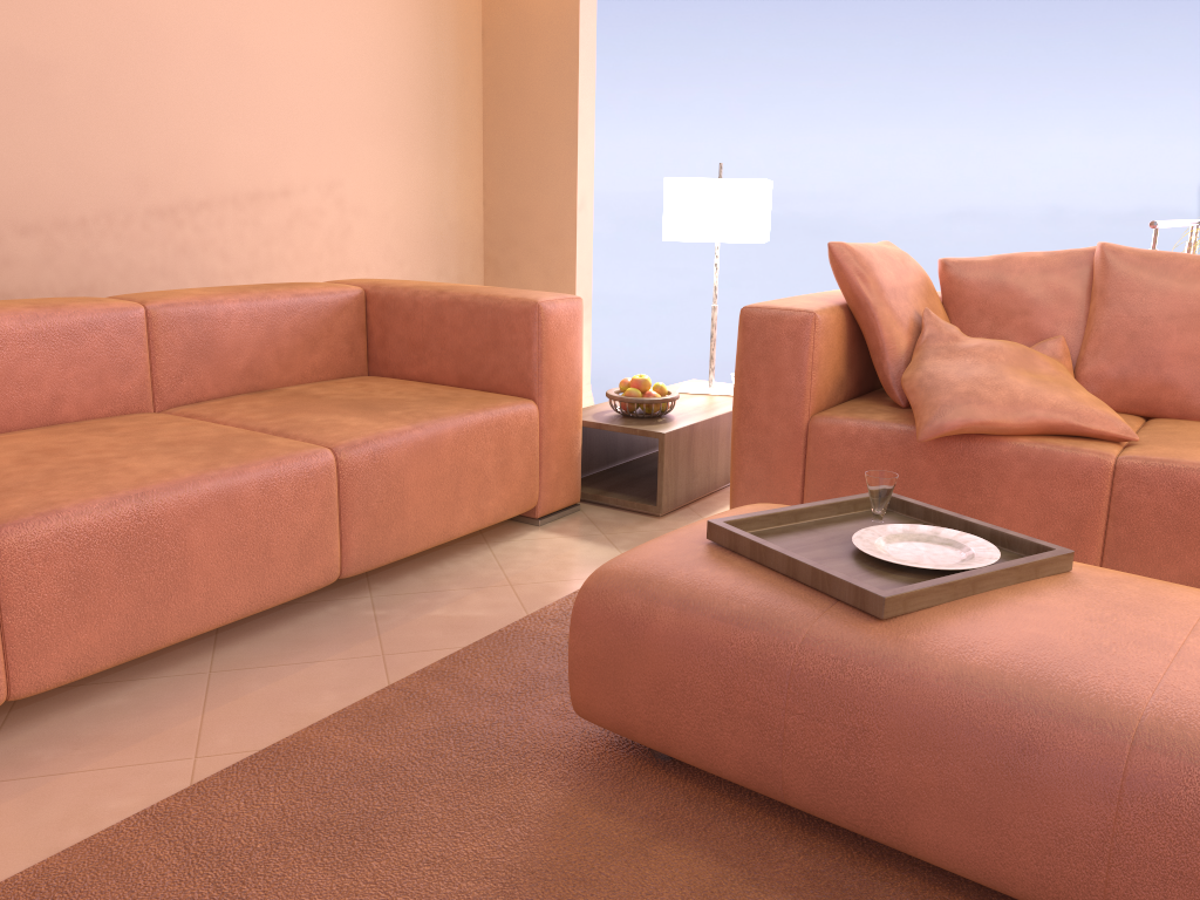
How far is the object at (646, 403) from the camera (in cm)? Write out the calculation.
Edges: (606, 395), (678, 399)
Physical size ≈ 23.1 cm
Size in pixels = √((678 - 606)² + (399 - 395)²) = 72 px
Focal length ≈ 1040 px
Depth = focal length · physical size / size in pixels = 1040 · 23.1 / 72 = 333.7 cm
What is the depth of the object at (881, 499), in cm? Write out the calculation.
Edges: (894, 472), (878, 521)
Physical size ≈ 9.8 cm
Size in pixels = √((894 - 878)² + (521 - 472)²) = 52 px
Depth = focal length · physical size / size in pixels = 1040 · 9.8 / 52 = 196.0 cm
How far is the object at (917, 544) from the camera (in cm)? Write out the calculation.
Edges: (851, 538), (1000, 555)
Physical size ≈ 25.3 cm
Size in pixels = √((1000 - 851)² + (555 - 538)²) = 150 px
Depth = focal length · physical size / size in pixels = 1040 · 25.3 / 150 = 175.4 cm
